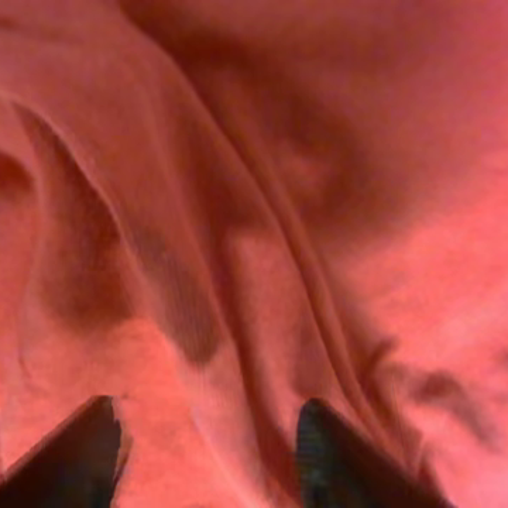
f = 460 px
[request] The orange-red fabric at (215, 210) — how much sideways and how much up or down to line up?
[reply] That's 2 millimeters to the right and 33 millimeters up.
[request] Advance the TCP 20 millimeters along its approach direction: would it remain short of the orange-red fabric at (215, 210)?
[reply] yep
